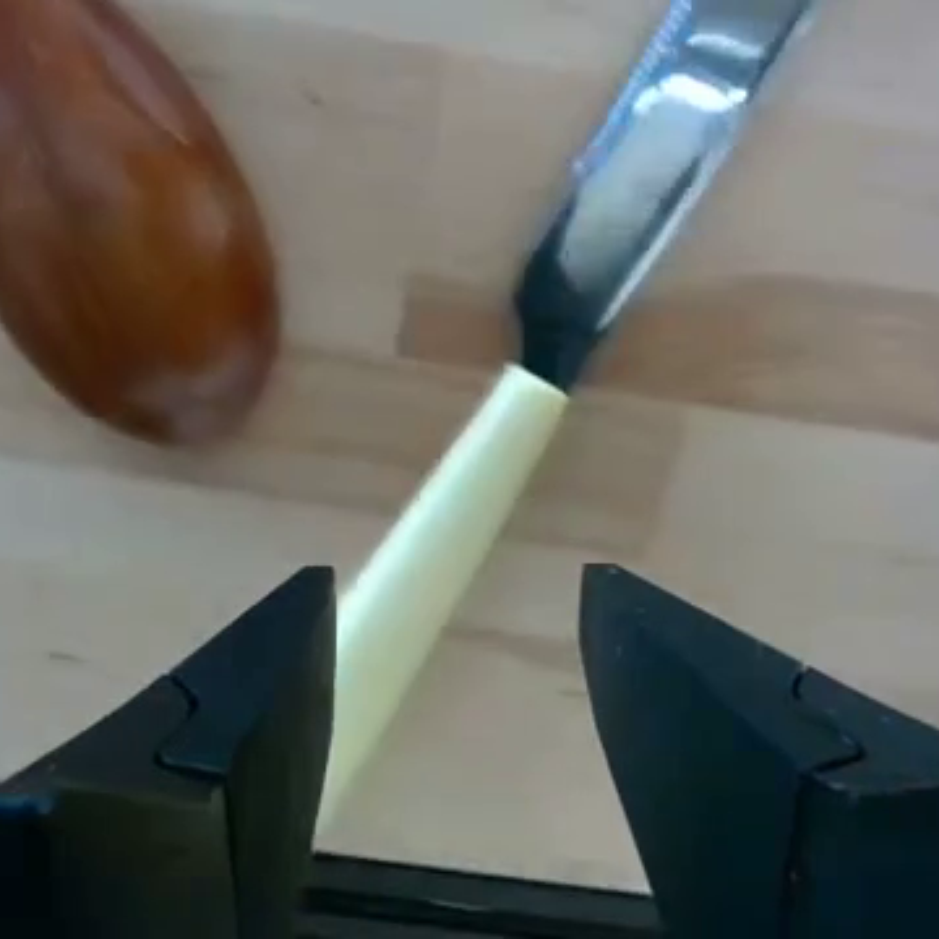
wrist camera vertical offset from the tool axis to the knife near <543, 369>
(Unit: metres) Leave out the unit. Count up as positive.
+0.025

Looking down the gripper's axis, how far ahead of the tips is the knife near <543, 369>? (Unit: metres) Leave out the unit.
0.027

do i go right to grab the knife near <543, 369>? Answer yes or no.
yes

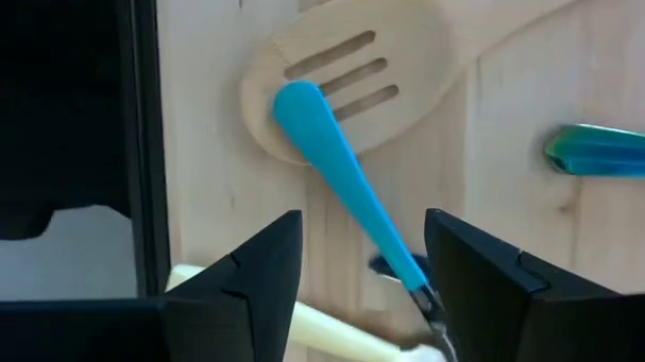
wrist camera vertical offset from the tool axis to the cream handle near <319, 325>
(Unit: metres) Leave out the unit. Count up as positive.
-0.065

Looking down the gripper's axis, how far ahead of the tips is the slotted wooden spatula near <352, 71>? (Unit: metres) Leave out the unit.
0.056

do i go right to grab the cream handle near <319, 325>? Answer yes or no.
no

